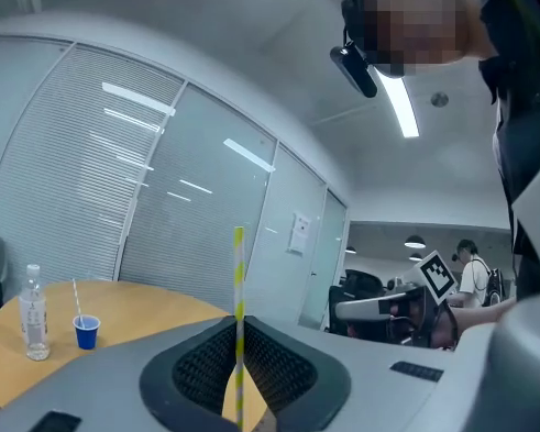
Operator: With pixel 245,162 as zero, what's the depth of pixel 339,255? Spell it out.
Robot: one hundred thirty-six centimetres
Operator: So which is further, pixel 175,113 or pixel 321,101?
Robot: pixel 321,101
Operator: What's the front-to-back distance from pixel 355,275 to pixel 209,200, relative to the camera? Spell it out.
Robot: twenty-four centimetres
